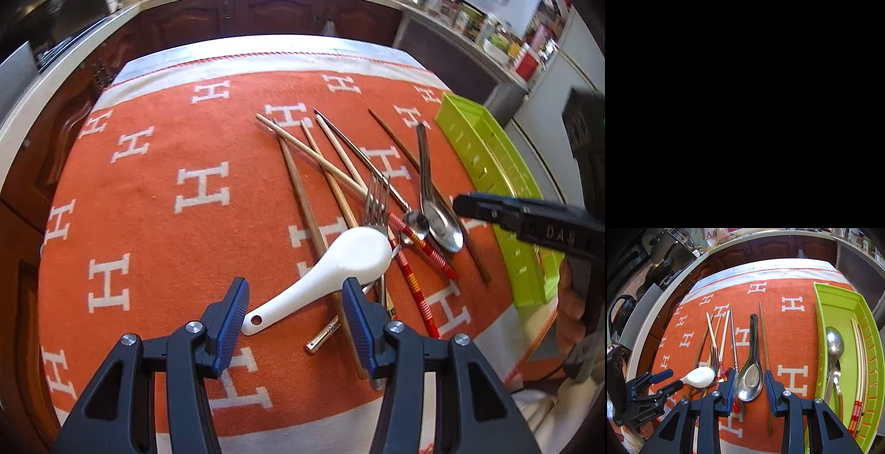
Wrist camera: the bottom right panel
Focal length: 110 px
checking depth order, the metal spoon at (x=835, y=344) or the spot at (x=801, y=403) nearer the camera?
spot at (x=801, y=403)
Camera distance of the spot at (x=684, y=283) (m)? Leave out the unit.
0.468
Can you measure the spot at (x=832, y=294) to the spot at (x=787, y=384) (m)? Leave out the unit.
0.189
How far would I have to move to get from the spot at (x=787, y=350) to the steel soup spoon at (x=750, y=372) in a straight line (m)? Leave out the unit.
0.066
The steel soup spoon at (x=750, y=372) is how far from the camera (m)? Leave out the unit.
0.159
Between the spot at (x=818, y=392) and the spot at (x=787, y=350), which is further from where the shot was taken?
spot at (x=787, y=350)
